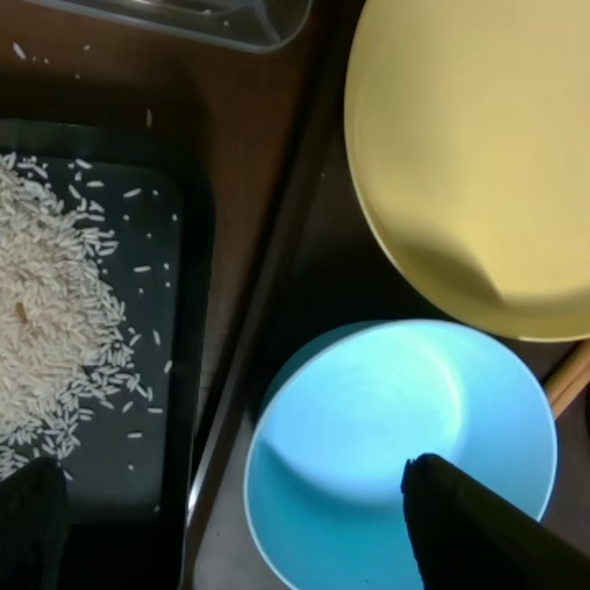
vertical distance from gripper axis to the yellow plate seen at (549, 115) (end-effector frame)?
0.043 m up
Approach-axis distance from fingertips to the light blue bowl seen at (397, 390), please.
0.122 m
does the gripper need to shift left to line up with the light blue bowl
no
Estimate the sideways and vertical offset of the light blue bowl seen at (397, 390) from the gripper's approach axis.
0.074 m right, 0.069 m down
